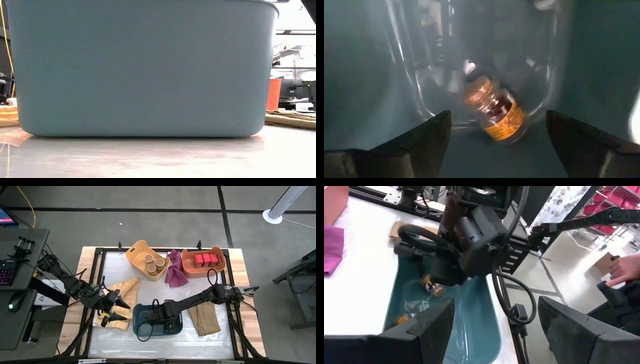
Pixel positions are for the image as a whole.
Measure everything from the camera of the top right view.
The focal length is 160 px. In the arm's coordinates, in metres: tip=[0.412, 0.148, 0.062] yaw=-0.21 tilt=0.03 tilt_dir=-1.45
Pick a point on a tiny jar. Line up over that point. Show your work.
Tiny jar: pixel (494, 113)
Going straight down, the gripper lands at: (495, 89)
Offset right in the picture ≈ -0.001 m
Offset up in the picture ≈ -0.022 m
Picture right, in the arm's axes = (cos(yaw), sin(yaw)) = (cos(-0.21), sin(-0.21)) = (0.978, -0.208)
Picture up, in the arm's axes = (-sin(yaw), cos(yaw)) = (0.208, 0.978)
Move = offset right × picture right + offset up × picture up = -0.001 × (0.978, -0.208) + (-0.022) × (0.208, 0.978) = (-0.006, -0.021) m
New position = tip + move = (0.412, 0.148) + (-0.006, -0.021) = (0.406, 0.127) m
Length of the move = √((-0.006)² + (-0.021)²) = 0.022 m
Lined up already (within 0.02 m)? 0.022 ≥ 0.02, so no
